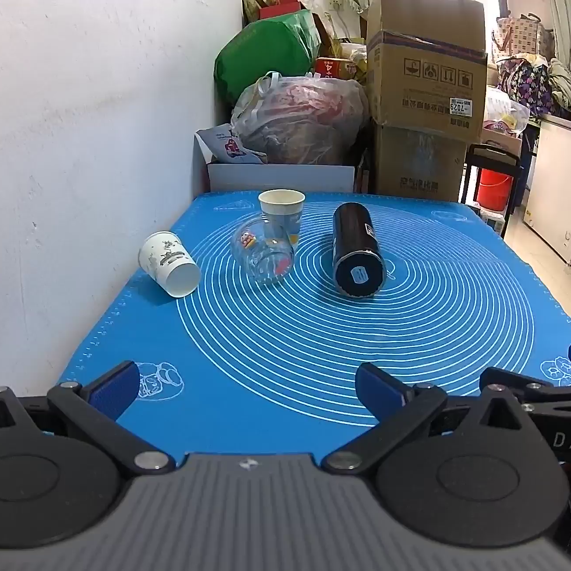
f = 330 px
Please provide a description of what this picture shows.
A robotic gripper faces a blue mat with white concentric circles, on which paper cups, a transparent cup and a black cylindrical container rest, with cardboard boxes and plastic bags behind them.

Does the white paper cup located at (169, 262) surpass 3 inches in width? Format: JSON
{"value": false}

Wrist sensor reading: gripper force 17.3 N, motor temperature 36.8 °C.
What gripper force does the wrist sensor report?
17.3 N

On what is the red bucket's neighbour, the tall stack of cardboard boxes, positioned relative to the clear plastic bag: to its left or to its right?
To its right

